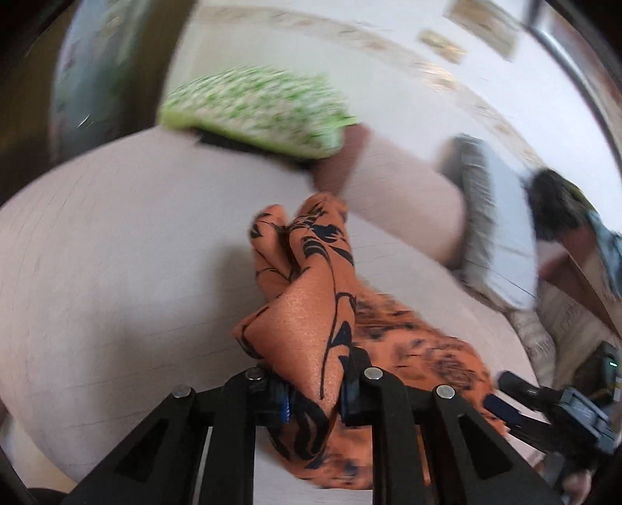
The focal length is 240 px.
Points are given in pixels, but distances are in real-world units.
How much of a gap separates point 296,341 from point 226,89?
0.590m

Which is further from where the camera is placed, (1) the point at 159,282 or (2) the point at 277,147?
(2) the point at 277,147

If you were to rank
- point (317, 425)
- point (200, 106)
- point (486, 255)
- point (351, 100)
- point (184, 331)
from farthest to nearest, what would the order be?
1. point (351, 100)
2. point (486, 255)
3. point (200, 106)
4. point (184, 331)
5. point (317, 425)

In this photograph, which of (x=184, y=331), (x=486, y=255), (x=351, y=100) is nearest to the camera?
(x=184, y=331)

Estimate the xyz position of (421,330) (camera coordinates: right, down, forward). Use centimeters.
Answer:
(17.6, 9.9, 33.5)

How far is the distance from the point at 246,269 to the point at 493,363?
1.857 ft

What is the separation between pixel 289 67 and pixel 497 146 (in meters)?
0.877

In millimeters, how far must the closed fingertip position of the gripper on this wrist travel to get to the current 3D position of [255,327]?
50

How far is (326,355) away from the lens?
0.082 metres

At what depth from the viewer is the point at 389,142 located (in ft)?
2.110

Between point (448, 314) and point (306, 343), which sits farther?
point (448, 314)

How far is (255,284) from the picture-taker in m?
0.306

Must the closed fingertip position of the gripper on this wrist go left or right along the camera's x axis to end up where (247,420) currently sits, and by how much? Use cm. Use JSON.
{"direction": "left", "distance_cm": 1.8}

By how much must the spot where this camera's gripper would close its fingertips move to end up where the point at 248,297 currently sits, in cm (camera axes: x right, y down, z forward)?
(-7.4, 0.3, 15.6)

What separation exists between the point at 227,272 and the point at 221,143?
40.1 centimetres

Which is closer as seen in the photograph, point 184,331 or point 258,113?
point 184,331

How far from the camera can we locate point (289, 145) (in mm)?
490

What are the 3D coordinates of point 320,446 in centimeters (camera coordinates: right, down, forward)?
(0.4, 7.2, 7.5)

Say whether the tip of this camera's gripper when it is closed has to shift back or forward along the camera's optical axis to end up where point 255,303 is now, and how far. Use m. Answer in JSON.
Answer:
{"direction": "forward", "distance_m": 0.155}

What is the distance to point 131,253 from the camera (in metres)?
0.249

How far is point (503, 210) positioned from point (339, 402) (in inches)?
29.95

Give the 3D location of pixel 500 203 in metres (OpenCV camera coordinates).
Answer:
(0.572, -0.191, 0.526)

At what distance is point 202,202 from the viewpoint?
1.244 feet

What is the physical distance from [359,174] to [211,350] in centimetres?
54.8

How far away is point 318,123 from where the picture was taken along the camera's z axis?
1.444 ft

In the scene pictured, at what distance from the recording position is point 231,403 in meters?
0.063

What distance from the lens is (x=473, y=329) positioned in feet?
1.515
